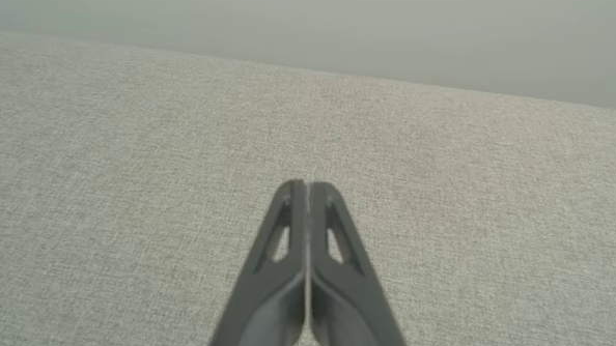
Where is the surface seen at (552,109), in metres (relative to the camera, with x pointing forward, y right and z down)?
(0.442, 0.210, -0.055)

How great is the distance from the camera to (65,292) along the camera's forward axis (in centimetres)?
24.7

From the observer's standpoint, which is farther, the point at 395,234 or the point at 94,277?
the point at 395,234

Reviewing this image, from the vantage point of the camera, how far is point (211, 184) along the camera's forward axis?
1.024ft

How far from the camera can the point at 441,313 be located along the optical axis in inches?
10.22

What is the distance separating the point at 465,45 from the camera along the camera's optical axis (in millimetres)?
648

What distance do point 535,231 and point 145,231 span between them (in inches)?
8.94

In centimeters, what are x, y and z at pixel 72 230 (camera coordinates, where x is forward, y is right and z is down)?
(27.6, -12.9, 3.2)

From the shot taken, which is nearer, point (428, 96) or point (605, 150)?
point (605, 150)

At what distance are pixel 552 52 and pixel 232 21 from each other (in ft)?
1.350

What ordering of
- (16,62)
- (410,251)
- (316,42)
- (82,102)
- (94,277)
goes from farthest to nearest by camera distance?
1. (316,42)
2. (16,62)
3. (82,102)
4. (410,251)
5. (94,277)

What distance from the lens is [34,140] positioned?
0.331 m

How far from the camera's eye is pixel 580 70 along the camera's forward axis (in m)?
0.649

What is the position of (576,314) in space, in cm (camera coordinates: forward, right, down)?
(26.8, 13.8, 7.3)

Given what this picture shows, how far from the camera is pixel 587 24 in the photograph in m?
0.608

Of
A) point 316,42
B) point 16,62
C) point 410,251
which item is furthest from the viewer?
point 316,42

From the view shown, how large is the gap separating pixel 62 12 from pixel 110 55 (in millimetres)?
339

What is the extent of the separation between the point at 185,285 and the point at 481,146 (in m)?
0.237

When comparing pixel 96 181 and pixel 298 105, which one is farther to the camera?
pixel 298 105

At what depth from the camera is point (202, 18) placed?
2.233 ft

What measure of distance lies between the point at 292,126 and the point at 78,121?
0.152 metres

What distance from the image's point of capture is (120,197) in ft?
0.974

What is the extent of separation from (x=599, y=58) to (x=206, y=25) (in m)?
0.507
